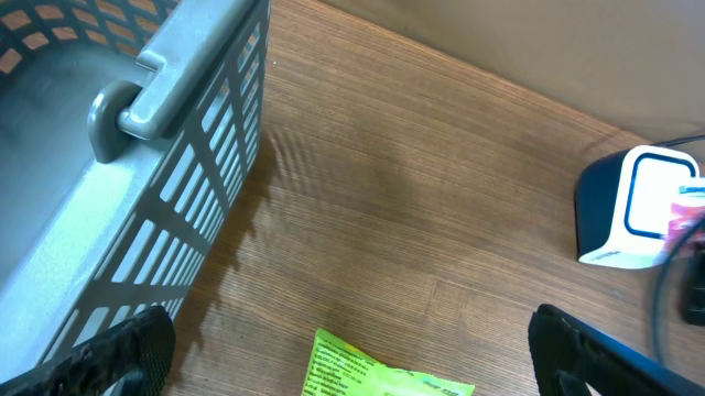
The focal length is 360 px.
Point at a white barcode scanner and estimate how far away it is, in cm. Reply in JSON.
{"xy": [630, 182], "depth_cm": 35.7}
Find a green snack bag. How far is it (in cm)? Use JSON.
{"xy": [346, 374], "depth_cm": 30.8}
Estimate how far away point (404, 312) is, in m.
0.363
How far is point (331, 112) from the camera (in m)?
0.415
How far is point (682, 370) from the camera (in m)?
0.394
